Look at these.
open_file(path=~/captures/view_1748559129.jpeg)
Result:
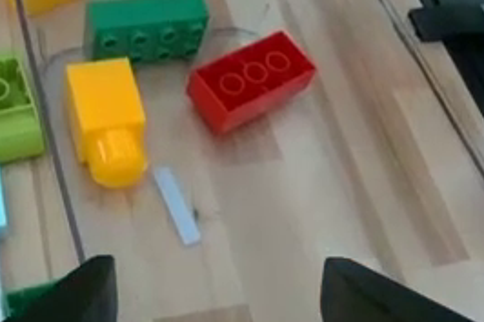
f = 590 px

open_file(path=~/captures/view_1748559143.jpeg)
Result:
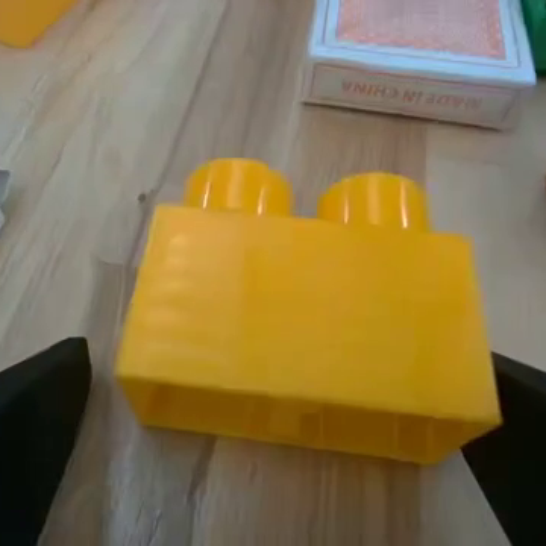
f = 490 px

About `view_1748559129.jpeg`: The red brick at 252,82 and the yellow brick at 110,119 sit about 3 inches from each other.
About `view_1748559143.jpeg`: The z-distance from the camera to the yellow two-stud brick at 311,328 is 3 inches.
